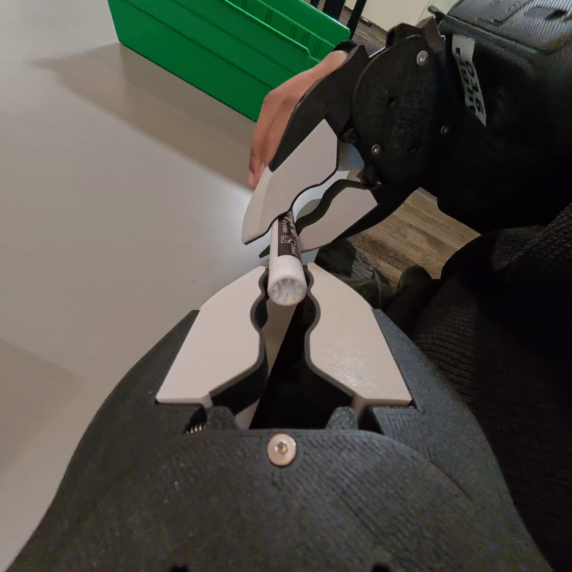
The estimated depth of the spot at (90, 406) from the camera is 13.7 cm.
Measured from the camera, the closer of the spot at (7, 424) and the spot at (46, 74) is the spot at (7, 424).
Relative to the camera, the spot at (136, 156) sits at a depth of 24.3 cm.
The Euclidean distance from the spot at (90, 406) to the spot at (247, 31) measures 38.5 cm.
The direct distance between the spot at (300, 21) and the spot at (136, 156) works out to 37.9 cm.
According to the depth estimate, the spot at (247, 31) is 27.0 cm from the camera.
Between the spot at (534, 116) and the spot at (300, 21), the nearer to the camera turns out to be the spot at (534, 116).
